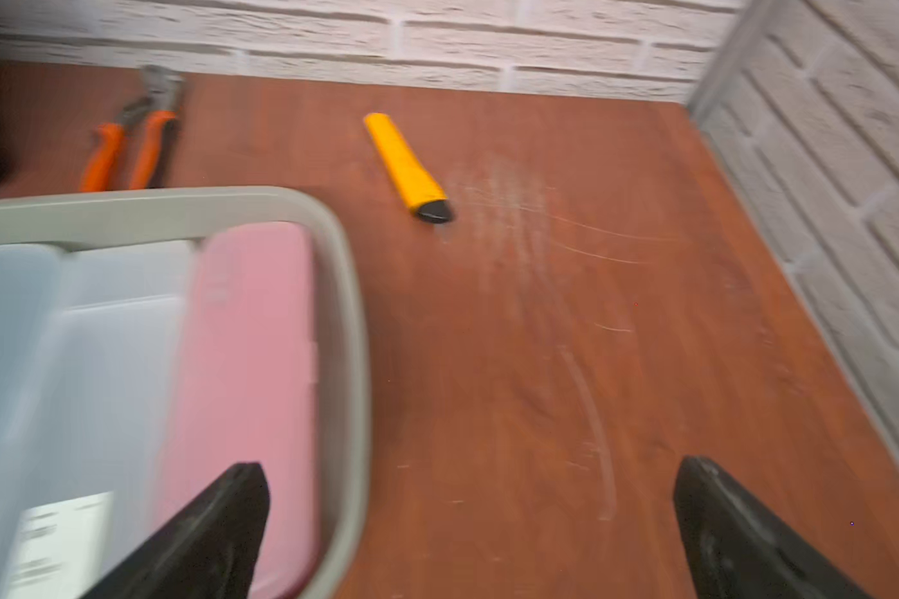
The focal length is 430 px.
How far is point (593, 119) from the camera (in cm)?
56.3
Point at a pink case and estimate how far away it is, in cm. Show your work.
Position in the image: (243, 404)
Edge pixels: (170, 417), (314, 416)
Size in the image = sqrt((314 - 170)^2 + (417 - 416)^2) = 144 px
True size: about 8.1 cm
Depth = focal length * true size / size in the image = 430 * 8.1 / 144 = 24.2 cm
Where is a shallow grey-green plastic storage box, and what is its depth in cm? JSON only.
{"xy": [76, 222], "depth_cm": 29.7}
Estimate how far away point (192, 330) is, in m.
0.276
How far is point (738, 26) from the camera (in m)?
0.514
